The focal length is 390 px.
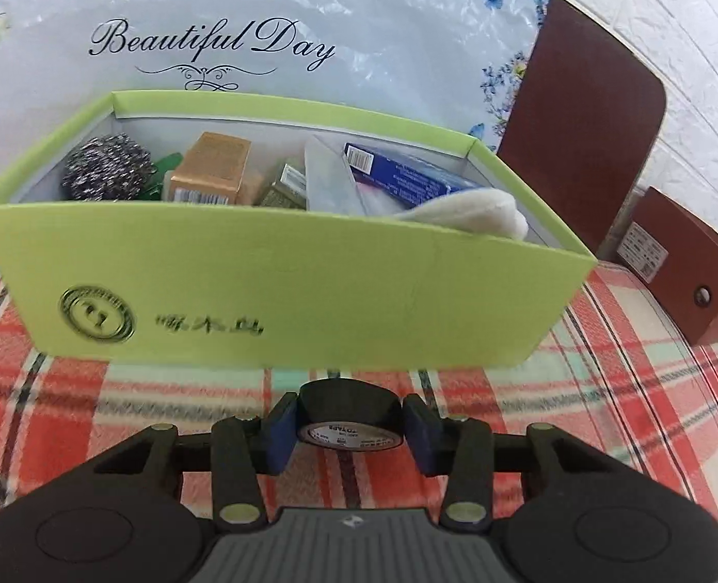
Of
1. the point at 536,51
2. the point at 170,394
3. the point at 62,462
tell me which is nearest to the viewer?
the point at 62,462

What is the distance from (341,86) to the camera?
0.784 ft

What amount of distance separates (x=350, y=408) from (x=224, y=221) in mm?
76

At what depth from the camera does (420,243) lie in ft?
0.448

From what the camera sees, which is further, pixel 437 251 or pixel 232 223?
pixel 437 251

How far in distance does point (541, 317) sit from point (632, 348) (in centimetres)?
17.8

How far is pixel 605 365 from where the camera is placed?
0.248m

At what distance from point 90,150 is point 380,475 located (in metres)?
0.211

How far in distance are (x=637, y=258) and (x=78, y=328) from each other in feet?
1.782

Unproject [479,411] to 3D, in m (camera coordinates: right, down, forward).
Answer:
(0.064, 0.063, 0.188)

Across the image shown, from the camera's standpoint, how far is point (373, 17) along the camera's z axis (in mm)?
210

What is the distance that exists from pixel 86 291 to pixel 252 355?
78 millimetres

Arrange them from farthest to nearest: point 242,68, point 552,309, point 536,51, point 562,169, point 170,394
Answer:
1. point 562,169
2. point 536,51
3. point 242,68
4. point 552,309
5. point 170,394

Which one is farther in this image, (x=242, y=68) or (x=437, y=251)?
(x=242, y=68)

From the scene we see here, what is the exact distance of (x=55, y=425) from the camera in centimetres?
11.9

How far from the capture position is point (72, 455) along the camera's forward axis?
114 mm

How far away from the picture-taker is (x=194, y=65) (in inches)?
8.09

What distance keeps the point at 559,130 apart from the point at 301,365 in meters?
0.301

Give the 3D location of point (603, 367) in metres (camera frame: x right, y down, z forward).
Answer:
(0.188, 0.056, 0.246)

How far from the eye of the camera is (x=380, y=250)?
136mm

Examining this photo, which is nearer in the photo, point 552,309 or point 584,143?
point 552,309

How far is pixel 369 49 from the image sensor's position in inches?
8.85

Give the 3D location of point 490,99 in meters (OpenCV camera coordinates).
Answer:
(0.104, -0.153, 0.265)
